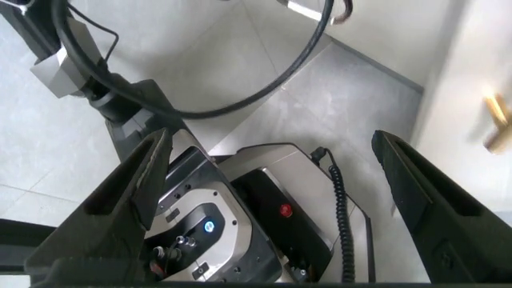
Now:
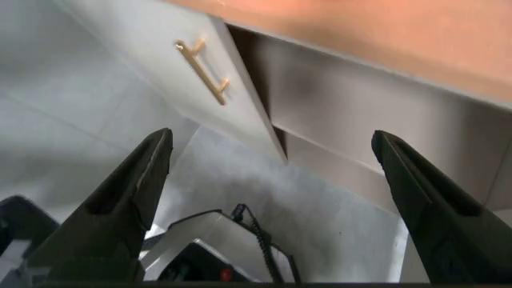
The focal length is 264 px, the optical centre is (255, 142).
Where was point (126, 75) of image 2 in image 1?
out of view
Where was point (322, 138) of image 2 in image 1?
out of view
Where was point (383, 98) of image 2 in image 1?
out of view
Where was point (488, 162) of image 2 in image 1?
out of view
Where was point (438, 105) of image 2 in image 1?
out of view
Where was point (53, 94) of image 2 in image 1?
out of view
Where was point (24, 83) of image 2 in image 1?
out of view
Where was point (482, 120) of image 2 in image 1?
out of view
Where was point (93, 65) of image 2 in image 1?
out of view
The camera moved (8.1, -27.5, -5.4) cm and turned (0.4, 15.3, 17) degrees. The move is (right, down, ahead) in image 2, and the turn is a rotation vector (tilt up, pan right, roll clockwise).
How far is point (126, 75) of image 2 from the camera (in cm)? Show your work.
Same point in image 1: out of view, so can't triangulate
Estimated depth ≈ 70.6 cm
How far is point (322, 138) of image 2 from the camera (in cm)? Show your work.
Same point in image 1: out of view, so can't triangulate
Estimated depth ≈ 53.2 cm
